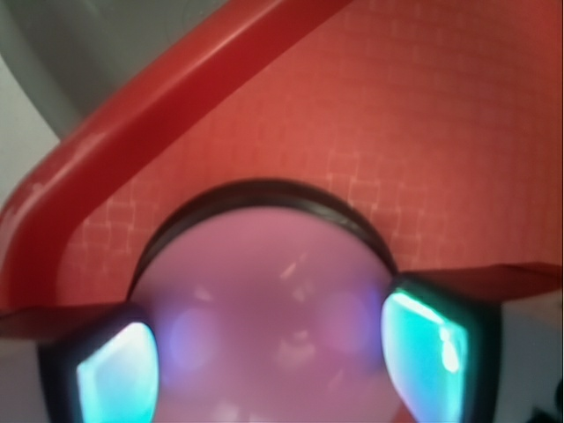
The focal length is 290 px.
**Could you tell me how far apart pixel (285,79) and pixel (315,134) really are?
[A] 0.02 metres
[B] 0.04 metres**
[A] 0.02 metres

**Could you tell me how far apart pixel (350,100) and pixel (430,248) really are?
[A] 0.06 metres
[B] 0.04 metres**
[A] 0.06 metres

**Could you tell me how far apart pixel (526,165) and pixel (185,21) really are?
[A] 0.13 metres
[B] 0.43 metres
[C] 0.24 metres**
[A] 0.13 metres

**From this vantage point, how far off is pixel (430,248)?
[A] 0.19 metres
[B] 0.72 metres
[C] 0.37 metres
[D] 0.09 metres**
[D] 0.09 metres

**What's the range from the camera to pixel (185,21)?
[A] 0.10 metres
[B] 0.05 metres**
[A] 0.10 metres

